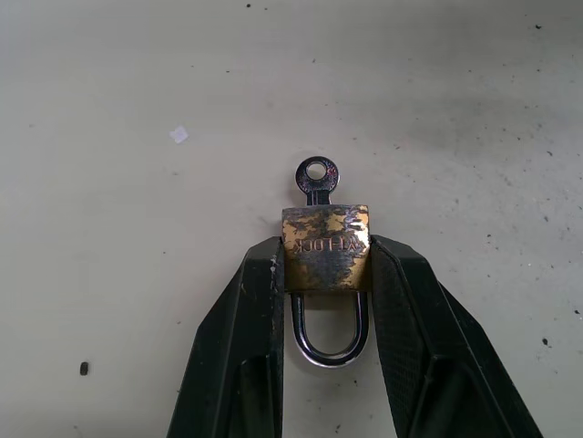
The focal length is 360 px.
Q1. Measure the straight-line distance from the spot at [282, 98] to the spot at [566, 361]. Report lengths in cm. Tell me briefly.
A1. The spot at [566, 361] lies at a distance from the spot at [282, 98] of about 11.4 centimeters.

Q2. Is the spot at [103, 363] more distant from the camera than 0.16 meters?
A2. no

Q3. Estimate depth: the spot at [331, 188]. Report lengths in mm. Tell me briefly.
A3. The camera is separated from the spot at [331, 188] by 104 millimeters.

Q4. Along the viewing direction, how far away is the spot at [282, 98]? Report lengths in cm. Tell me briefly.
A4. The distance from the camera to the spot at [282, 98] is 12.4 centimeters.

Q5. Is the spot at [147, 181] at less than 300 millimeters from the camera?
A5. yes

